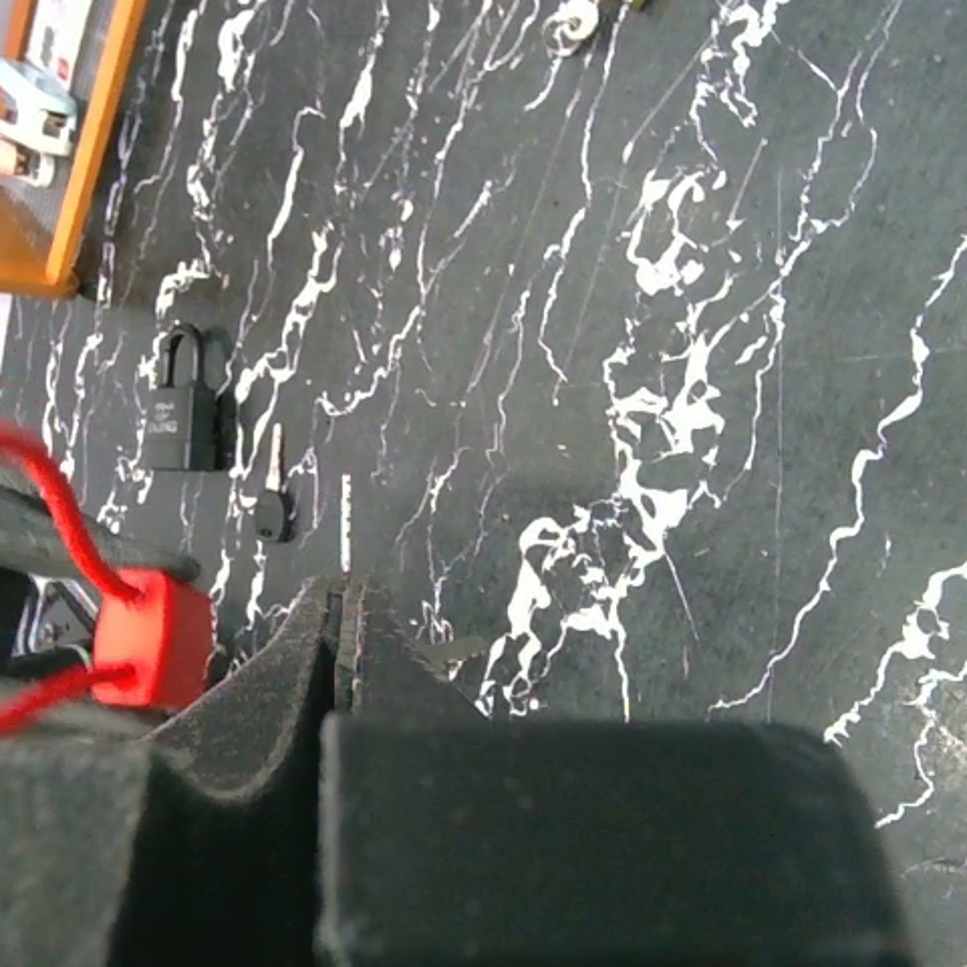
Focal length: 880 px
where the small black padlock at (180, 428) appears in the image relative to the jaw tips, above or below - Above.
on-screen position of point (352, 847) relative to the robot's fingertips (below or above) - Below.
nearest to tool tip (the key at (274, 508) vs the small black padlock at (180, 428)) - The key.
